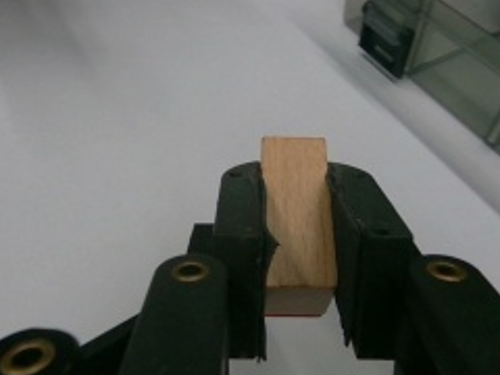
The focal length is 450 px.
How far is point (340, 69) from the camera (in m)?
0.206
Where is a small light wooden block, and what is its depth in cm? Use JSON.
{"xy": [301, 284], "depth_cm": 7.7}
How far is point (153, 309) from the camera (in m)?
0.059
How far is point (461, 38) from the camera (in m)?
0.162
